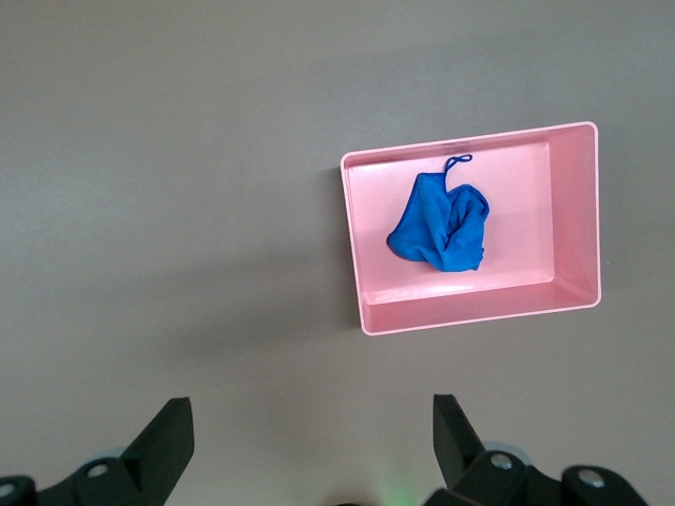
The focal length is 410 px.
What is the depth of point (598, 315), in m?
0.65
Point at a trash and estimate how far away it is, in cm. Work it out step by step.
Pixel: (443, 224)
Edge pixels: (409, 197), (485, 223)
Apparent size = √((485 − 409)² + (223 − 197)²) = 80 px
True size ≈ 11.5 cm
Distance = focal length × true size / apparent size = 410 × 11.5 / 80 = 58.9 cm
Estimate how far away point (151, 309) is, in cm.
64.4
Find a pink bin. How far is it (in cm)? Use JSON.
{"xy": [464, 316], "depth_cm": 56.4}
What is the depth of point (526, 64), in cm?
58.1
